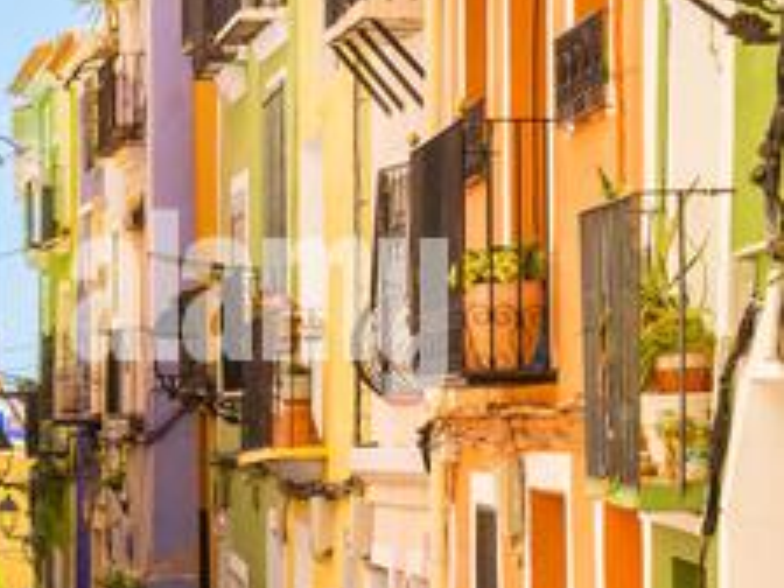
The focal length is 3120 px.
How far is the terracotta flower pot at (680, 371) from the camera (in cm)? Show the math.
Endpoints: (647, 374), (714, 374)
Actual size: about 24.0 cm
Size in the image = 714 - 647 = 67 px
Distance = focal length * actual size / size in the image = 3120 * 24.0 / 67 = 1117.6 cm
